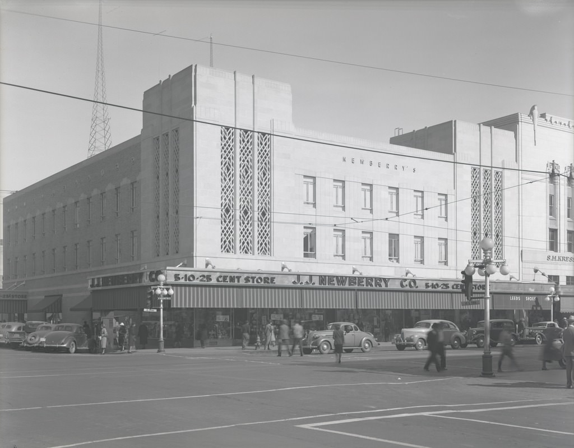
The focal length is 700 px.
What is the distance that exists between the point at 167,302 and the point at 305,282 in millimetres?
9258

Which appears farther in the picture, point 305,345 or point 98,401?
point 305,345

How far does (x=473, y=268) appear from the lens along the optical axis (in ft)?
80.4

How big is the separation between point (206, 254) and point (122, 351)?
23.9 ft

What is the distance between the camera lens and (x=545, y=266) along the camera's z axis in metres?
58.2

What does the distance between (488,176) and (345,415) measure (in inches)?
1764

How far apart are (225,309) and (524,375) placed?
23.7m

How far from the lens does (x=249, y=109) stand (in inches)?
1743

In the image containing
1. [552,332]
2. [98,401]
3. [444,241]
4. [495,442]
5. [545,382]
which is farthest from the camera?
[444,241]

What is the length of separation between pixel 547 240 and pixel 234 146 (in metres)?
29.3

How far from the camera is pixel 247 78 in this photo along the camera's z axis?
44.5 m

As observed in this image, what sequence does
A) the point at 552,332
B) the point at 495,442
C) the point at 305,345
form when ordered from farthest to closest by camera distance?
the point at 305,345 → the point at 552,332 → the point at 495,442

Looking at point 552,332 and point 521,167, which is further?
point 521,167

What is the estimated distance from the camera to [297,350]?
39.7 metres

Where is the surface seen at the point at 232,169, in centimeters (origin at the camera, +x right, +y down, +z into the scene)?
(-334, -339, 4347)

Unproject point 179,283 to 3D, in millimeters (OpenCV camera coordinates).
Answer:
(-6231, 3431, 40625)

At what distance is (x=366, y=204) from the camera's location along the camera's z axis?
49.1 metres

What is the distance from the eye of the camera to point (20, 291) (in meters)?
66.8

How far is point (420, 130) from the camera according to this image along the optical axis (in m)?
57.3

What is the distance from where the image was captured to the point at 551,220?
58531 millimetres

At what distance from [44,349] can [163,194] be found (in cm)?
1187

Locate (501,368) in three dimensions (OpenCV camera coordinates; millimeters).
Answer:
(7931, 5335, 25953)

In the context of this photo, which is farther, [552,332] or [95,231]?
[95,231]
